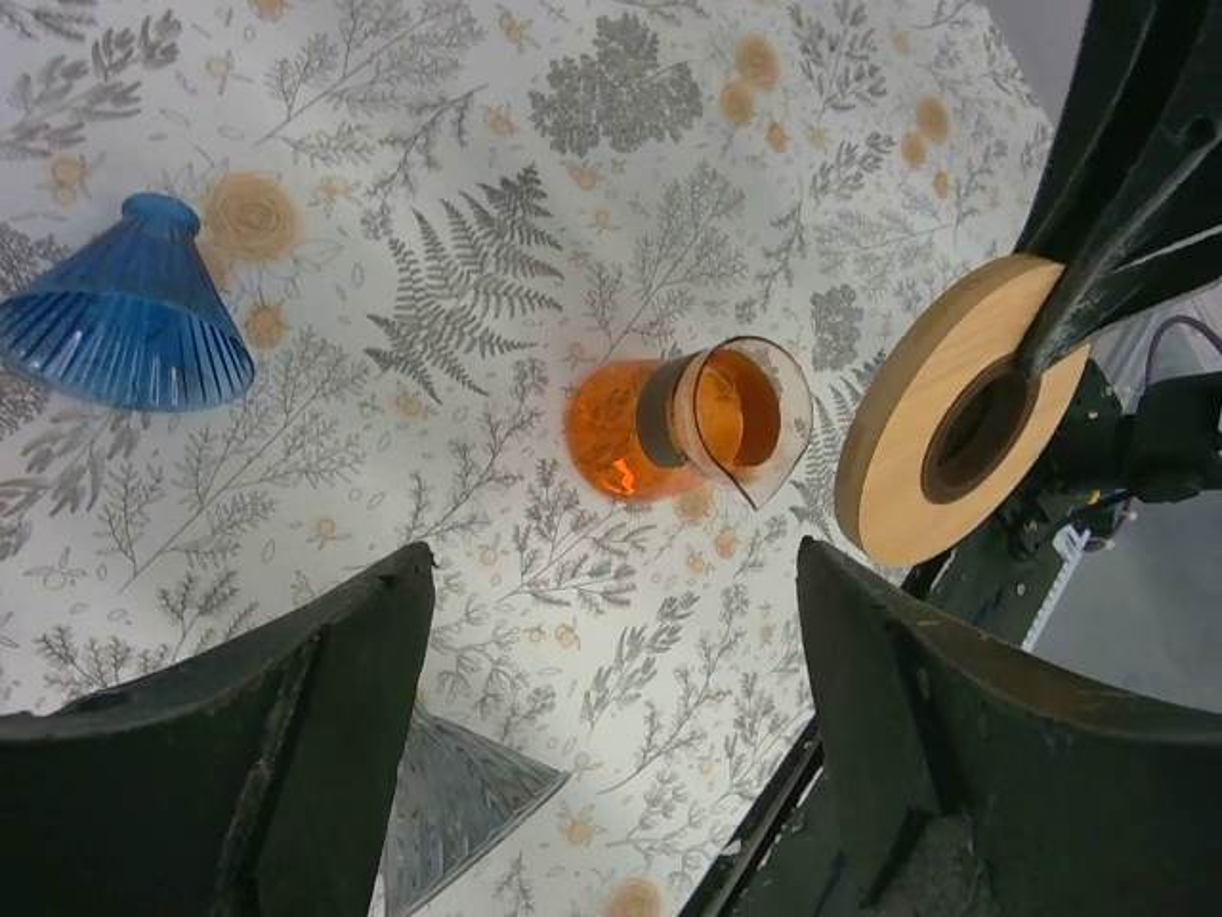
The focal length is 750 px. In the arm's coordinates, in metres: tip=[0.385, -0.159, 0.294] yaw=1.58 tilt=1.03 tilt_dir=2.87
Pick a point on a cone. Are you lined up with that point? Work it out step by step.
Cone: at (125, 325)
Spot straight below the gripper: (396, 545)
Offset right in the picture ≈ -0.128 m
Offset up in the picture ≈ 0.103 m
Picture right, in the arm's axes = (cos(yaw), sin(yaw)) = (cos(1.58), sin(1.58)) = (-0.009, 1.000)
Picture up, in the arm's axes = (-sin(yaw), cos(yaw)) = (-1.000, -0.009)
Move = offset right · picture right + offset up · picture up = -0.128 · (-0.009, 1.000) + 0.103 · (-1.000, -0.009) = (-0.102, -0.129) m
Target = tip + move = (0.385, -0.159) + (-0.102, -0.129) = (0.283, -0.288) m
Distance to move = √((-0.102)² + (-0.129)²) = 0.164 m
Lined up (within 0.02 m)? 0.164 ≥ 0.02, so no
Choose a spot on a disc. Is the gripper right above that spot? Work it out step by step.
Disc: at (978, 447)
Spot straight below the gripper: (396, 545)
Offset right in the picture ≈ 0.180 m
Offset up in the picture ≈ 0.037 m
Picture right, in the arm's axes = (cos(yaw), sin(yaw)) = (cos(1.58), sin(1.58)) = (-0.009, 1.000)
Picture up, in the arm's axes = (-sin(yaw), cos(yaw)) = (-1.000, -0.009)
Move = offset right · picture right + offset up · picture up = 0.180 · (-0.009, 1.000) + 0.037 · (-1.000, -0.009) = (-0.039, 0.180) m
Target = tip + move = (0.385, -0.159) + (-0.039, 0.180) = (0.346, 0.021) m
Distance to move = √((-0.039)² + 0.180²) = 0.184 m
Lined up (within 0.02 m)? 0.184 ≥ 0.02, so no
